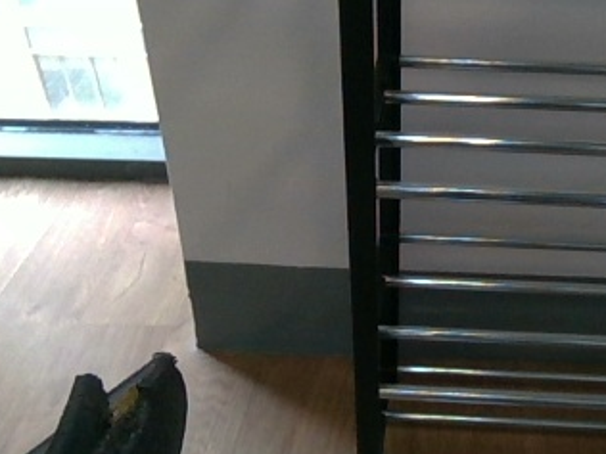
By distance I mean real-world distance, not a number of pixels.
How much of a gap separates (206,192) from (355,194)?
30.3cm

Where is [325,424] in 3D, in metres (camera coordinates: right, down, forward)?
(0.023, 0.193, 0.754)

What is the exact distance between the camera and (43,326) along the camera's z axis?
0.917m

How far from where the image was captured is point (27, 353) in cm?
88.2

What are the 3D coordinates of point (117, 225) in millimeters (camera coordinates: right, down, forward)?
(-247, -3, 1089)

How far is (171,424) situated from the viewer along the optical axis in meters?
0.098

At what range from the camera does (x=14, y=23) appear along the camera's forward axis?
48.16 inches

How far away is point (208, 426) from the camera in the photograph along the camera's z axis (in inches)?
30.15

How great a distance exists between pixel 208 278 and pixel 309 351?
0.134 metres

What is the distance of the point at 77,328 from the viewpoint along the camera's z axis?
2.978 feet

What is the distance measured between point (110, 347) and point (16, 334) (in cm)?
11.5

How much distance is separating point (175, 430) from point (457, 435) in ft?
2.169

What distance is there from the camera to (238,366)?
2.721 ft

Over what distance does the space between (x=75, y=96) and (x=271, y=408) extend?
0.726 metres

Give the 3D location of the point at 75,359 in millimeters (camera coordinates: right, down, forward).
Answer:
(-239, 142, 865)

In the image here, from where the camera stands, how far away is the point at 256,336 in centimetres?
83.6

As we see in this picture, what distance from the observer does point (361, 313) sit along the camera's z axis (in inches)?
20.07
